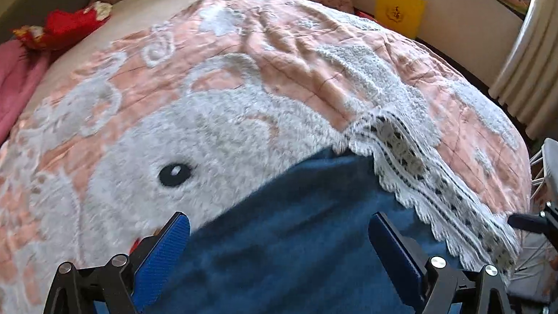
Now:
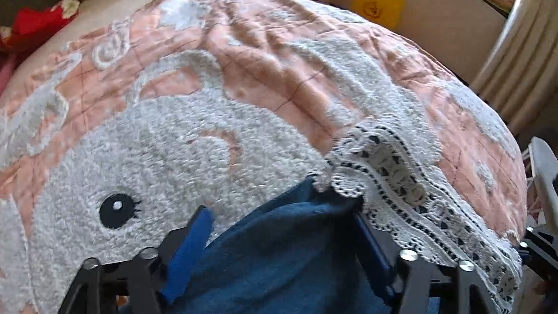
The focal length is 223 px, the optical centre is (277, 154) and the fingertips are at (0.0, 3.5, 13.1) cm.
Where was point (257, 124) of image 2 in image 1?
[290, 111]
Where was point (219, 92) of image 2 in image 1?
[259, 87]
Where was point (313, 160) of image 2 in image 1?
[333, 136]
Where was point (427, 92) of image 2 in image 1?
[432, 89]
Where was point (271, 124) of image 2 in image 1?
[301, 111]
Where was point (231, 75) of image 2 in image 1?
[268, 74]
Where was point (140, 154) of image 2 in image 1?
[196, 132]
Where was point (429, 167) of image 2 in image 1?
[426, 146]
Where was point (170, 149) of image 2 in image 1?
[222, 128]
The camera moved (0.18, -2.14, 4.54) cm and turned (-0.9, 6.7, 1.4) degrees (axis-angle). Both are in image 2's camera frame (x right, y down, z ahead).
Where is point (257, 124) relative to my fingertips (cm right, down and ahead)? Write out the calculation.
In image 1: (290, 111)
Lens distortion: small
Corrected for the turn = (290, 111) rotated by (0.9, -6.7, -1.4) degrees = (263, 107)
Shift in y = 107 - 124 = -17 px
Pixels from centre = 107 - 154 = -47 px
Depth = (focal length · move down - pixels from centre · move ahead) / shift = (223 · (-2.14) - (-47) · 4.54) / (-17) = (-477.22 - (-213.38)) / (-17) = -263.84 / (-17) = 15.5 cm
Right of the camera = (x - centre x) · depth / focal length = (257 - 277) · 15.5 / 223 = -1.4 cm
Down from the camera = (y - centre y) · depth / focal length = (124 - 154) · 15.5 / 223 = -2.1 cm
Offset = (right, down, depth) - fingertips = (-1.4, -2.1, 15.5) - (0.0, 3.5, 13.1) = (-1.4, -5.6, 2.4) cm
Would the fingertips close on that exact spot? no
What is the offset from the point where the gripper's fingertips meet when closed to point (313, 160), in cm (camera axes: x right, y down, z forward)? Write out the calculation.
In image 1: (333, 136)
Lens distortion: small
Corrected for the turn = (333, 136) rotated by (0.9, -6.7, -1.4) degrees = (306, 132)
Shift in y = 132 - 160 = -28 px
Pixels from centre = 132 - 154 = -22 px
Depth = (focal length · move down - pixels from centre · move ahead) / shift = (223 · (-2.14) - (-22) · 4.54) / (-28) = (-477.22 - (-99.88)) / (-28) = -377.34 / (-28) = 13.5 cm
Right of the camera = (x - centre x) · depth / focal length = (313 - 277) · 13.5 / 223 = 2.2 cm
Down from the camera = (y - centre y) · depth / focal length = (160 - 154) · 13.5 / 223 = 0.4 cm
Offset = (right, down, depth) - fingertips = (2.2, 0.4, 13.5) - (0.0, 3.5, 13.1) = (2.2, -3.1, 0.4) cm
Would the fingertips close on that exact spot? no
